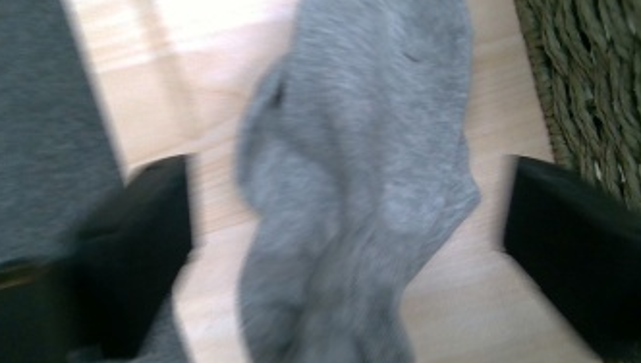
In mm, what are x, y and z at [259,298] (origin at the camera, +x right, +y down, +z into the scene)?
(-26, 50, 178)

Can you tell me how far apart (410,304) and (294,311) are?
1.94 inches

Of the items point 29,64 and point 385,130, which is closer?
point 385,130

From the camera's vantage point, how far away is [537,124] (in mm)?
168

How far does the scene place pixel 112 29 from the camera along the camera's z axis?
17.0 cm

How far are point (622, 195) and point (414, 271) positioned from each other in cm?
7.9

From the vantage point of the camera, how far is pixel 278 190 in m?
0.170

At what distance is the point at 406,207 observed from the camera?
0.534 feet

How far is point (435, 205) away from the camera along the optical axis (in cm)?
16.4

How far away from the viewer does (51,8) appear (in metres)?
0.795

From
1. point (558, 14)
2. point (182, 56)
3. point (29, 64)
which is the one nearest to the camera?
point (558, 14)

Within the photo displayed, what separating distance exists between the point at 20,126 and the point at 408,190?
91.7 cm

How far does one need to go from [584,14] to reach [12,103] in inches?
38.50

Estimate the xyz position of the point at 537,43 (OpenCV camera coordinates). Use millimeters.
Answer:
(82, -52, 157)

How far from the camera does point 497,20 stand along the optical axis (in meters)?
0.164

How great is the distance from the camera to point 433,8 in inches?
6.07

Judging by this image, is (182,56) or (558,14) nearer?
(558,14)

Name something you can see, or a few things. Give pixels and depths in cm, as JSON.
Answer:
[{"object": "basket", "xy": [607, 66], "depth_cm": 12.5}]
